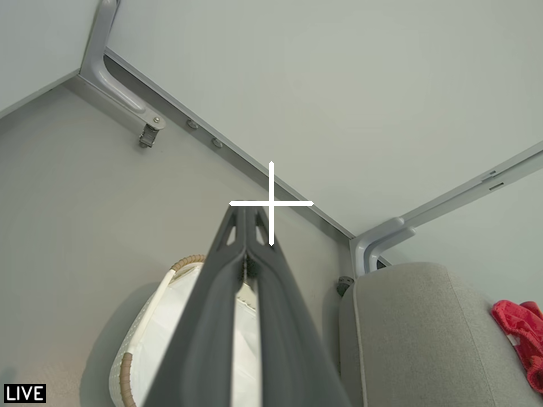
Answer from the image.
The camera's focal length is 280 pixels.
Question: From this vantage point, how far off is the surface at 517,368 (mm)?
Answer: around 528 mm

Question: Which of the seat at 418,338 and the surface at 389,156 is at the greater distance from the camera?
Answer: the surface at 389,156

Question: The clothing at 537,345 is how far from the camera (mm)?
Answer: around 538 mm

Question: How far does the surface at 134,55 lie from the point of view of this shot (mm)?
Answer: around 627 mm

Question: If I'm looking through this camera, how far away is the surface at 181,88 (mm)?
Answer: around 676 mm

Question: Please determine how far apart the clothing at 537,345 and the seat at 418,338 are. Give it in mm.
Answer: around 206 mm

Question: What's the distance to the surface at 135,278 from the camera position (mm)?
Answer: around 490 mm

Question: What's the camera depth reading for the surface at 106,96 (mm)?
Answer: around 622 mm

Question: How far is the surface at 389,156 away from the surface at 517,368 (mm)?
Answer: around 503 mm

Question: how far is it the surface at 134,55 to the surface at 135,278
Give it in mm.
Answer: around 531 mm

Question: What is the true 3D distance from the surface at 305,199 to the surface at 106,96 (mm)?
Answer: around 631 mm

